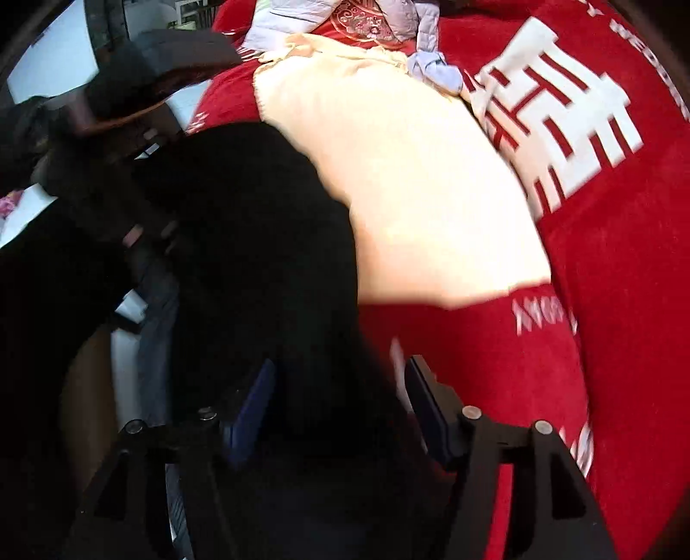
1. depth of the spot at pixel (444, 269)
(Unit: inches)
10.0 inches.
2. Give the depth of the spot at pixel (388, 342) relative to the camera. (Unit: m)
0.206 metres.
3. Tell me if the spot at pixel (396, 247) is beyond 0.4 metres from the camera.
No.
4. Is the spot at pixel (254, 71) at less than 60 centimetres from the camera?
Yes.
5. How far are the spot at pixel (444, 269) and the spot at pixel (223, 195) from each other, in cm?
21.1 centimetres.
